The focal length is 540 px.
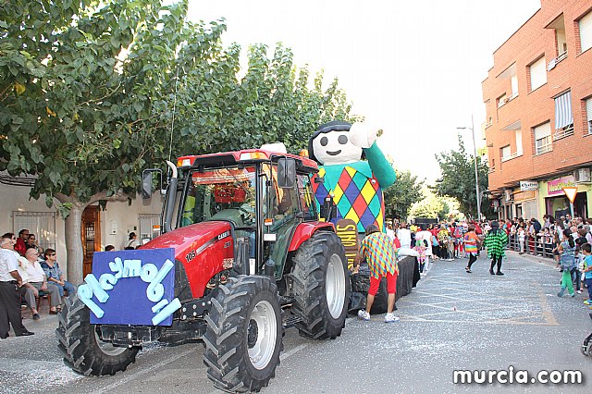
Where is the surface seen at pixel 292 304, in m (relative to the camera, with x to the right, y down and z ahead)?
(-0.04, 1.33, 6.67)

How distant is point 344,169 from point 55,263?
21.5 feet

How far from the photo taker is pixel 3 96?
8.48 metres

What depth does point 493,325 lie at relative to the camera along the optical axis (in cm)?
805

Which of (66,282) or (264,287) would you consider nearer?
(264,287)

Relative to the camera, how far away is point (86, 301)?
536 centimetres

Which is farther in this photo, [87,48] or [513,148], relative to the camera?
[513,148]

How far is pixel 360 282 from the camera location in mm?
9070

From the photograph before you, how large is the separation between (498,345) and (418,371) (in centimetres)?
160

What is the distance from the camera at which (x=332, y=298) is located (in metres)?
7.61

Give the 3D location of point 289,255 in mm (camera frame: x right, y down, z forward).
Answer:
(-89, 757, 6969)

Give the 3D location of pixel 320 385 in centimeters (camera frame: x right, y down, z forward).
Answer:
(24, 186, 534)

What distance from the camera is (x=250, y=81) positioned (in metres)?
12.5

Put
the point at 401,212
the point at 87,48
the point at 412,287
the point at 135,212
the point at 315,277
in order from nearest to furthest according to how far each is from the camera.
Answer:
the point at 315,277, the point at 87,48, the point at 412,287, the point at 135,212, the point at 401,212

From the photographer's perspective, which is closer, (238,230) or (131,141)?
(238,230)

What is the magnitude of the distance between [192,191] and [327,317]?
7.65 ft

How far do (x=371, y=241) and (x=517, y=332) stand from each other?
252 cm

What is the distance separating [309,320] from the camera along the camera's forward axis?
21.9 ft

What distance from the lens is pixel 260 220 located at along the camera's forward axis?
629 centimetres

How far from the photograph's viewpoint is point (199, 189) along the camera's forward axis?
6762mm

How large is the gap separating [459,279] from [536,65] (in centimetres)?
1571

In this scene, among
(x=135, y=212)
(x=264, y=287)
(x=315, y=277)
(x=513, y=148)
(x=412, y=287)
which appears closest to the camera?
(x=264, y=287)

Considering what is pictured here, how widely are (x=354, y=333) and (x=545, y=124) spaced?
69.3ft
